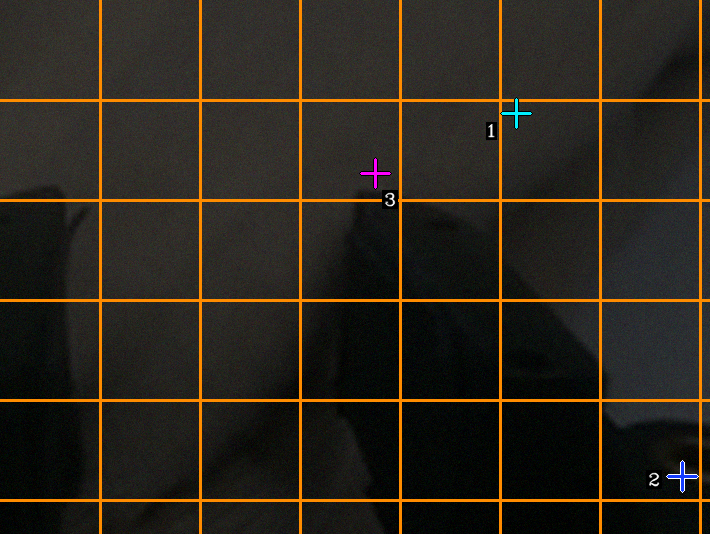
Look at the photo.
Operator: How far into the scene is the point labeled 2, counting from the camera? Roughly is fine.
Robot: 0.08 metres
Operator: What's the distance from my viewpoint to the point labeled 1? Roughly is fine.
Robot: 0.15 metres
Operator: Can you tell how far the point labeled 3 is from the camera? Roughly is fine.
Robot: 0.14 metres
